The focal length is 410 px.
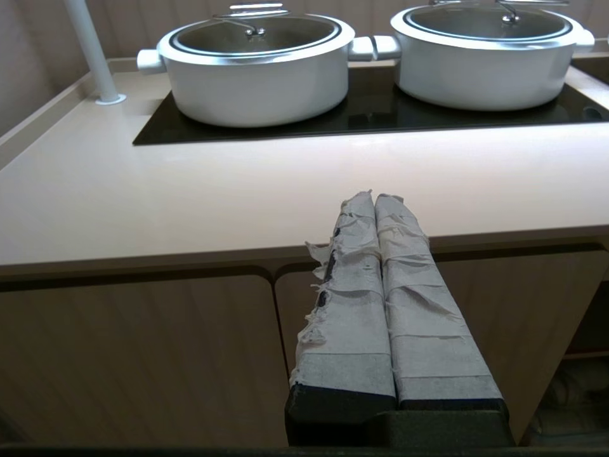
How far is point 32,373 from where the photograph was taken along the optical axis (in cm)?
57.2

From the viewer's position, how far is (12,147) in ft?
2.251

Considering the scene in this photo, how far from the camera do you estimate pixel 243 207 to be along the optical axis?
20.59 inches

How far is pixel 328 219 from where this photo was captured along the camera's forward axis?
1.597 feet

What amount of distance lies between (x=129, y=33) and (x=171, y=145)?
50.7 cm

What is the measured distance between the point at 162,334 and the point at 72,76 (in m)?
0.689

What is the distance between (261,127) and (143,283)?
0.345 m

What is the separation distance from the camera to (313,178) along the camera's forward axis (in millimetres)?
570

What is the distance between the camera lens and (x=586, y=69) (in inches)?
34.63

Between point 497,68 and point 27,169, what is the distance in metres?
0.734

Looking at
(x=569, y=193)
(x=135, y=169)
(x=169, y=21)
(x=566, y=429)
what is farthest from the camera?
(x=169, y=21)

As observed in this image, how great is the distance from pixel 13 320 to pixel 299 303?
1.095 ft

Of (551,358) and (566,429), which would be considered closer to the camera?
(551,358)

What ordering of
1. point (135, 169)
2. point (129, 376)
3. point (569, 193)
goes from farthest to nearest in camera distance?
point (135, 169)
point (129, 376)
point (569, 193)

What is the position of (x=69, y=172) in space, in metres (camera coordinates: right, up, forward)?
(-0.337, 0.081, 0.631)

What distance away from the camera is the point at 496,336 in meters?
0.548

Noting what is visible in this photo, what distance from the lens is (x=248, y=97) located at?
65.9cm

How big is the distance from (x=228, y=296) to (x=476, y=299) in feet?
0.991

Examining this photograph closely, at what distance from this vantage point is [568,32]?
0.680m

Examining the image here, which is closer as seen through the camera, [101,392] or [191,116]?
[101,392]

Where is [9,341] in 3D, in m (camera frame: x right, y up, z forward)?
(-0.356, -0.137, 0.535)

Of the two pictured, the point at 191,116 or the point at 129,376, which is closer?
the point at 129,376

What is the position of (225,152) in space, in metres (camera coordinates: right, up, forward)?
(-0.118, 0.115, 0.647)
